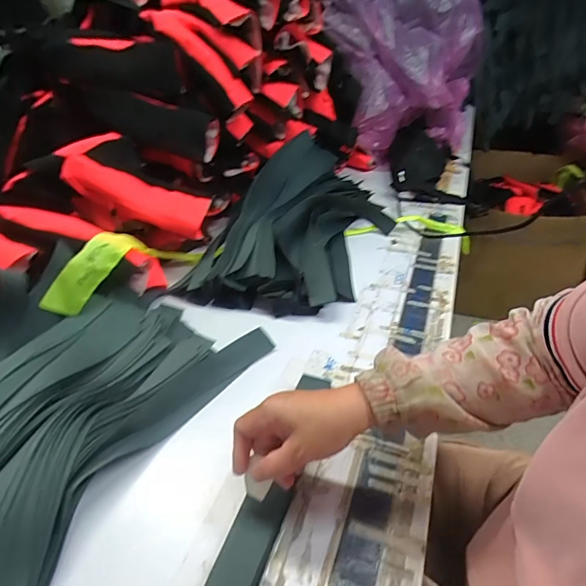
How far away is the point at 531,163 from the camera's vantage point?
172.4 centimetres

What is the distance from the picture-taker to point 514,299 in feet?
4.802

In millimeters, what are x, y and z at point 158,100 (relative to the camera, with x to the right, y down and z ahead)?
(-230, -328, 729)

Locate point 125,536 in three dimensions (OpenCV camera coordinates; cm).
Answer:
(-16.1, 23.5, 41.2)

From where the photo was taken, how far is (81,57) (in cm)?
72.5

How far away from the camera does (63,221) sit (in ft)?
2.038

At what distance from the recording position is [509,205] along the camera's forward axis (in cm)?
158.6

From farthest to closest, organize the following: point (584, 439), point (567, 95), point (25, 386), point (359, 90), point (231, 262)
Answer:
point (567, 95) > point (359, 90) > point (231, 262) > point (25, 386) > point (584, 439)

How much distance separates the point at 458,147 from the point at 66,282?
3.352 feet

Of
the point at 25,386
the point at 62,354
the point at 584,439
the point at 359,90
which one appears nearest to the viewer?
the point at 584,439

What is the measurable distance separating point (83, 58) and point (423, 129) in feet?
2.736

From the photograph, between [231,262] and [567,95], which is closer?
[231,262]

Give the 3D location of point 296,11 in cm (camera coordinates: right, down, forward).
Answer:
(0.6, -53.4, 81.1)

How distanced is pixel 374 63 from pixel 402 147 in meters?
0.224

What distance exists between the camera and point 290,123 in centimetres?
88.1

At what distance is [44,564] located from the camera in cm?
37.5

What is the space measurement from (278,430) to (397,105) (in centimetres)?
93.9

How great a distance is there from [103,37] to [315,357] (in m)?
0.628

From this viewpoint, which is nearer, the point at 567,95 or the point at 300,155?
the point at 300,155

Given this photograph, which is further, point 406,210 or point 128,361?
point 406,210

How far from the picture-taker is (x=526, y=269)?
1416 millimetres

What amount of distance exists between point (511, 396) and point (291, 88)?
2.257 feet

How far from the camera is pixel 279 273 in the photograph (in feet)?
2.140
